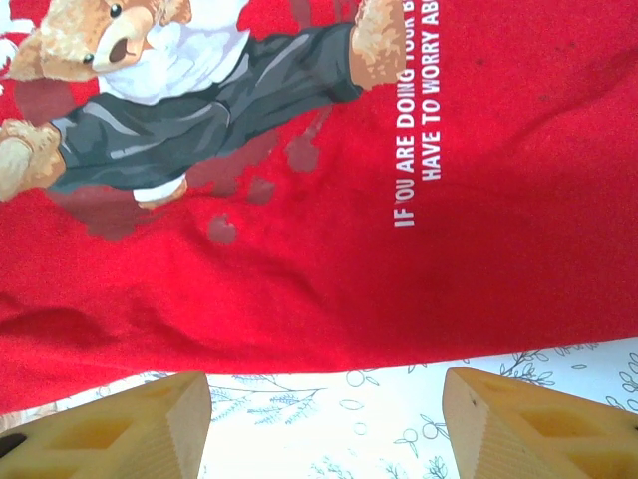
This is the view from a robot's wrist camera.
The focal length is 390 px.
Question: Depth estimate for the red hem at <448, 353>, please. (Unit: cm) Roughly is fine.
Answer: 18

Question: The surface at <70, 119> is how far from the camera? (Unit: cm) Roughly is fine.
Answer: 25

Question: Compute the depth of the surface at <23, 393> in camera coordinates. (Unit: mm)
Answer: 207

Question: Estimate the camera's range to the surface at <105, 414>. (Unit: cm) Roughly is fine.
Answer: 7

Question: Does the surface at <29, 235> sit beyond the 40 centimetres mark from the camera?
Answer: No.

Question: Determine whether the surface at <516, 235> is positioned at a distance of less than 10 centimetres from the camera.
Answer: No.

